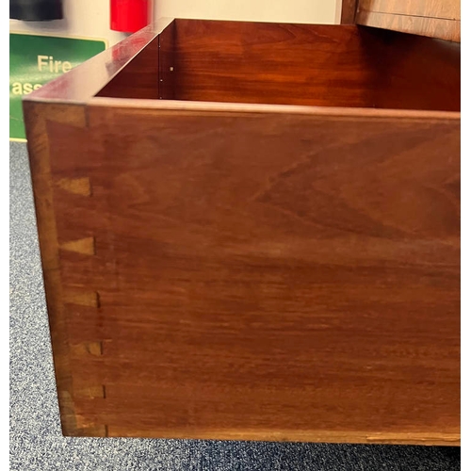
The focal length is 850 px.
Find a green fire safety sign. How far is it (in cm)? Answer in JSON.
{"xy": [40, 67], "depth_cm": 135.9}
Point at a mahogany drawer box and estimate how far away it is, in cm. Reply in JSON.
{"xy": [253, 234], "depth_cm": 53.6}
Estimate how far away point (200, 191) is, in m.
0.53
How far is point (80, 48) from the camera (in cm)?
133.8
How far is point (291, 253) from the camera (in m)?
0.54
